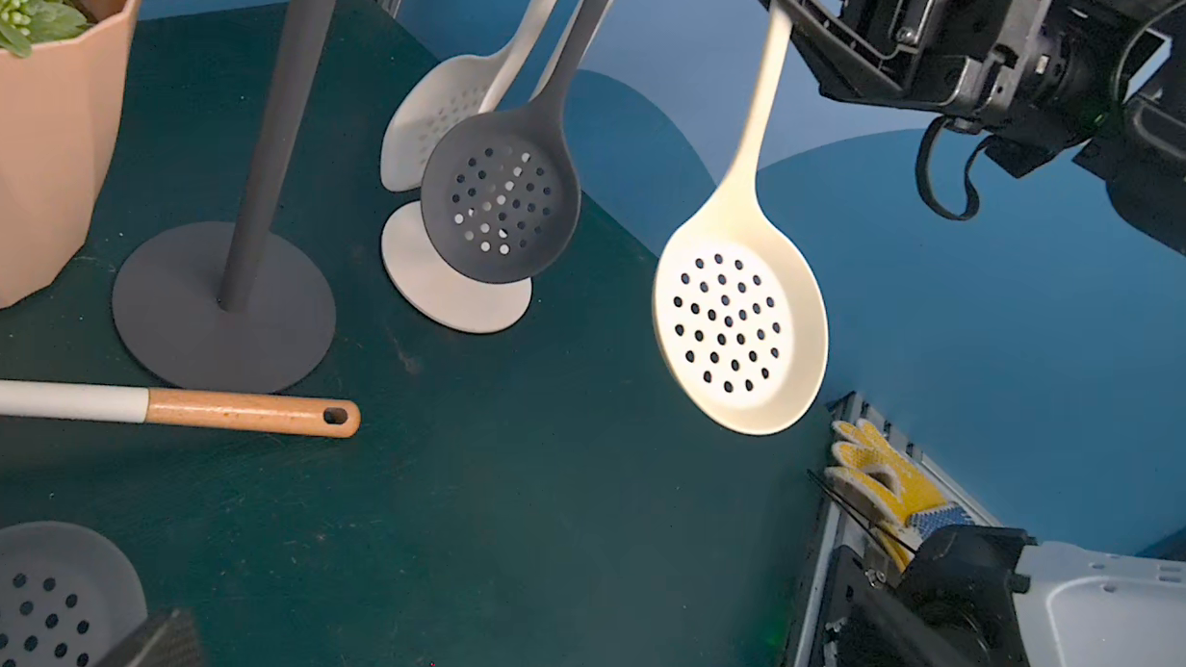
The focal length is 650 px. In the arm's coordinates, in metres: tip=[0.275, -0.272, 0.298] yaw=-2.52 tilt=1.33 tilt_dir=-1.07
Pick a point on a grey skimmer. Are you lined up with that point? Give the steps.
Grey skimmer: pixel (498, 203)
Going straight down, the gripper lands: below the image
Gap right in the image ≈ 0.061 m
Gap up in the image ≈ 0.292 m
Image right, in the arm's axes = (cos(yaw), sin(yaw)) = (cos(-2.52), sin(-2.52)) = (-0.813, -0.582)
Image up, in the arm's axes = (-sin(yaw), cos(yaw)) = (0.582, -0.813)
Move = gap right × image right + gap up × image up = 0.061 × (-0.813, -0.582) + 0.292 × (0.582, -0.813) = (0.120, -0.273) m
Target = tip + move = (0.275, -0.272) + (0.120, -0.273) = (0.395, -0.545) m
Distance to move = √(0.120² + (-0.273)²) = 0.298 m
Lined up (within 0.02 m)? 0.298 ≥ 0.02, so no
